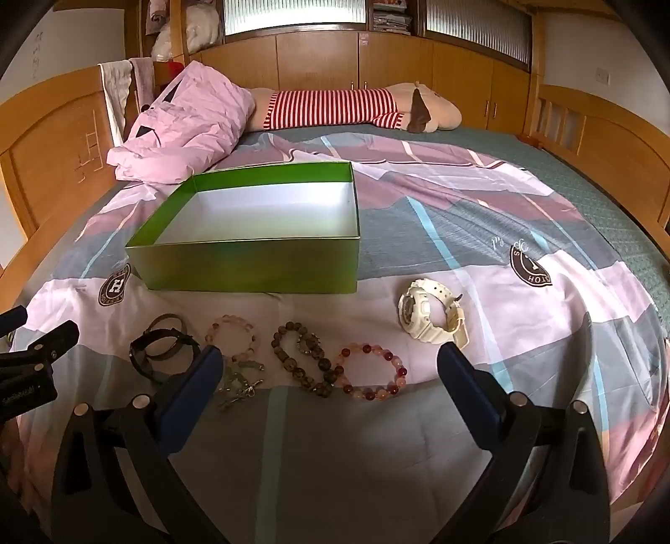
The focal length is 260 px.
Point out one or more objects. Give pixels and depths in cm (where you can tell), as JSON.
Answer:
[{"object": "brown bead bracelet", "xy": [303, 356]}, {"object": "silvery chain", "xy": [240, 386]}, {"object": "open green box", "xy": [251, 268], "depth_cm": 25.1}, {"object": "white watch", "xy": [431, 317]}, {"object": "grey band", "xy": [163, 347]}, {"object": "pale pink bead bracelet", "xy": [235, 339]}]

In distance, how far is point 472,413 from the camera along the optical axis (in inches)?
2.70

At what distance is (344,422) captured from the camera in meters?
0.18

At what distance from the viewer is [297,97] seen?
34.14 inches

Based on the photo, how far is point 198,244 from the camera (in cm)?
22.9

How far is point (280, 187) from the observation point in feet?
1.31

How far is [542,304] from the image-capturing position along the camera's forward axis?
0.792 feet

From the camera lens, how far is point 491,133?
1046 millimetres

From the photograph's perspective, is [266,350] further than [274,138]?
No

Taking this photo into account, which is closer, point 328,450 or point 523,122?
point 328,450

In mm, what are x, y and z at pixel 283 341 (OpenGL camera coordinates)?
(-44, -64, -232)

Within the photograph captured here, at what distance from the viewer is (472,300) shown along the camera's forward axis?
257 millimetres

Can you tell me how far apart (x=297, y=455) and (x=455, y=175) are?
612 mm

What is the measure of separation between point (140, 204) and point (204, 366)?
606mm

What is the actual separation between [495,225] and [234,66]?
1.29 m

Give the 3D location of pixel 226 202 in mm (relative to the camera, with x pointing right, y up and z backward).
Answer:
(-183, 124, -415)

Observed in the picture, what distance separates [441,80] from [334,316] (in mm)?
1368

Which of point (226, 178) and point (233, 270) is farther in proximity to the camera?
point (226, 178)
